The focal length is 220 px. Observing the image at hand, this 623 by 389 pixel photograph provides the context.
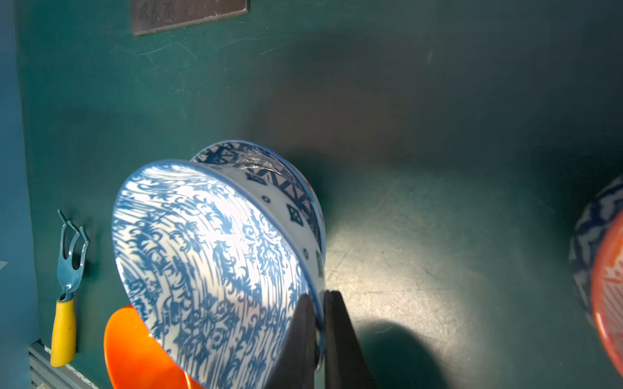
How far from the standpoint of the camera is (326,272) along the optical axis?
0.184 meters

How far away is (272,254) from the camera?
0.136 metres

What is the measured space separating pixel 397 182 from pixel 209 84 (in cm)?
18.9

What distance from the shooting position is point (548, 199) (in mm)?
130

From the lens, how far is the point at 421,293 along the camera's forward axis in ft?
0.524

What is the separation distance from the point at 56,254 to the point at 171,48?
37.2 centimetres

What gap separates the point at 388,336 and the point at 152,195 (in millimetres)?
189

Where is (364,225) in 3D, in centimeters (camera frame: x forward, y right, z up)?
(16.9, 4.2, -2.8)

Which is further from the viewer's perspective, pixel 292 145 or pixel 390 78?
pixel 292 145

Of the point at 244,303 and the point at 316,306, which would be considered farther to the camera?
the point at 244,303

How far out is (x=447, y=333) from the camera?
0.513 ft

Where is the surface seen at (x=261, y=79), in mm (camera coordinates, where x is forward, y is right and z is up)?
(188, -42, 86)

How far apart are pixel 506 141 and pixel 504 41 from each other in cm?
5.5

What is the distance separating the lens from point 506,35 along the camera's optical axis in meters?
0.129

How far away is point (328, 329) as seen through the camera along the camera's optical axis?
2.68 inches

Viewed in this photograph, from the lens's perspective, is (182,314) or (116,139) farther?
(116,139)

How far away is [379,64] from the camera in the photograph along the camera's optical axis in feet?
0.507

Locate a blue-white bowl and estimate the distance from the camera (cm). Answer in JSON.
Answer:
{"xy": [208, 255], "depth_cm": 14.6}
